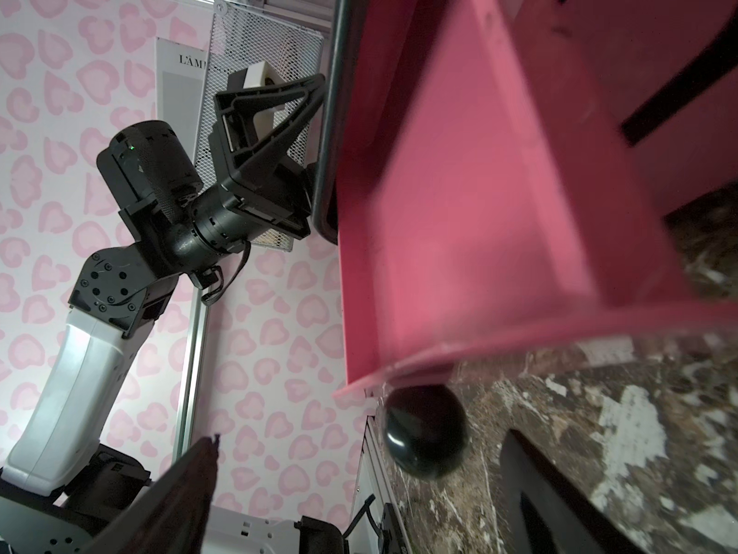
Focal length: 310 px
1. Need to know if the point at (82, 495) is further from the camera than the point at (37, 248).
Nope.
2. how far is it the point at (82, 495) to the point at (305, 273)
Answer in millimetres.
453 millimeters.
3. What depth would a depth sensor at the camera report for the point at (564, 512), in millimetres?
72 millimeters.
4. how far between the point at (13, 45) and the point at (37, 248)
Answer in millimetres.
354 millimeters.
